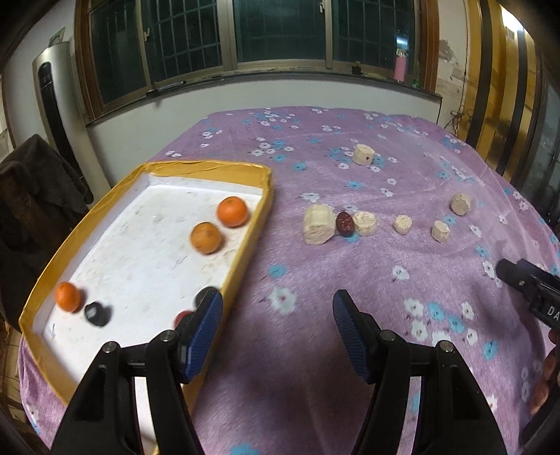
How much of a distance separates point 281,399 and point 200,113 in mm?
1467

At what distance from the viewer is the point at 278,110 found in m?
0.565

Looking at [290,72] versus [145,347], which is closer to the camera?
[145,347]

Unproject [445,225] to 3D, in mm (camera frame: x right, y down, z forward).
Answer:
(200, -13, 202)

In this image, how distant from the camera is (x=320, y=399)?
11.5 centimetres

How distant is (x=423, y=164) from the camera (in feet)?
1.083

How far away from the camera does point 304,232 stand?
0.206 metres

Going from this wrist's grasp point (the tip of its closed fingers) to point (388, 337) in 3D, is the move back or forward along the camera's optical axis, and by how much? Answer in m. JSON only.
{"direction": "back", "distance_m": 0.059}

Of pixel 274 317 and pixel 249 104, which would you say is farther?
pixel 249 104

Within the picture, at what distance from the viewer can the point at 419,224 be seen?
0.225 m

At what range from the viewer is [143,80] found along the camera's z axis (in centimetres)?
102.3

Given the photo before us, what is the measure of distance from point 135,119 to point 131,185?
4.700ft

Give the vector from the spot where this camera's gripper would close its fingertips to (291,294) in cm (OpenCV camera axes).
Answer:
(1.2, 1.3, 4.4)

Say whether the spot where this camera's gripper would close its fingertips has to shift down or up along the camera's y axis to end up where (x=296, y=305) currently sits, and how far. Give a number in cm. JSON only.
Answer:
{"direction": "down", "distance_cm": 2.1}

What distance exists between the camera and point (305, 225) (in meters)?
0.204

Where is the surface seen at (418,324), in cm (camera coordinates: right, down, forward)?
(11.9, 7.5, 14.4)

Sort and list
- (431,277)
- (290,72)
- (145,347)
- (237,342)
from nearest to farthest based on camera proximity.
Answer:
1. (145,347)
2. (237,342)
3. (431,277)
4. (290,72)

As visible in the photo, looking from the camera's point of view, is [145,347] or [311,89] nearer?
[145,347]

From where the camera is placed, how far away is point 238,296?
0.175 metres

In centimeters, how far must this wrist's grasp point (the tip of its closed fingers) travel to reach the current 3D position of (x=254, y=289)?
5.3

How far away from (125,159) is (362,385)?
199.6 centimetres

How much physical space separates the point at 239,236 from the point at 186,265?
0.207ft

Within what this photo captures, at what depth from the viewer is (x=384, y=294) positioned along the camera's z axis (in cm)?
16.9

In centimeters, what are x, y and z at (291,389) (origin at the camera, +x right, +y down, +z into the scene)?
(1.0, 10.5, 12.2)

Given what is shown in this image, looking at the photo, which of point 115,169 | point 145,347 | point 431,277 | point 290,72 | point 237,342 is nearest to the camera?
point 145,347

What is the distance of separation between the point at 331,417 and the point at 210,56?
5.588 ft

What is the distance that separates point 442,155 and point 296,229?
0.413 metres
